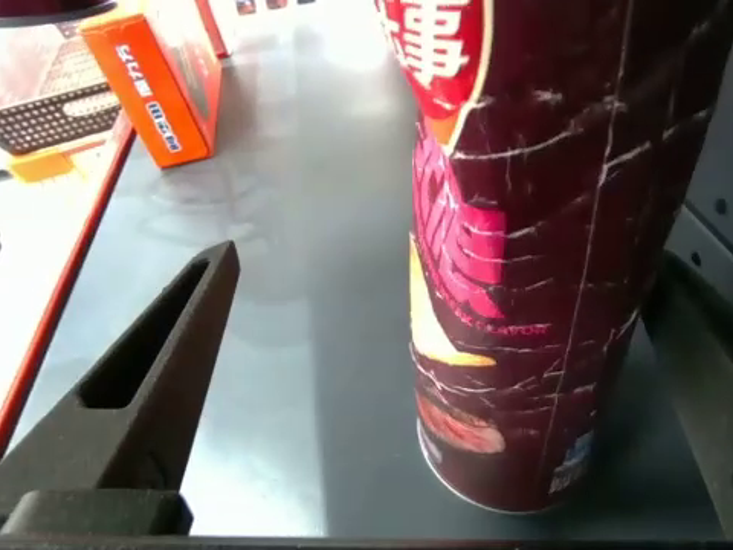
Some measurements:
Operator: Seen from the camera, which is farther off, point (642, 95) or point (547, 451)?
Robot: Point (547, 451).
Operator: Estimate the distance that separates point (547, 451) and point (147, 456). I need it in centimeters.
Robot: 9.8 cm.
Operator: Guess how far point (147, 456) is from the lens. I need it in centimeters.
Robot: 7.9 cm.
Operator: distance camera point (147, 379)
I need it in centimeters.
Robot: 8.3 cm.
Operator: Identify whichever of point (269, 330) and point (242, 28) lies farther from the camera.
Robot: Point (242, 28).
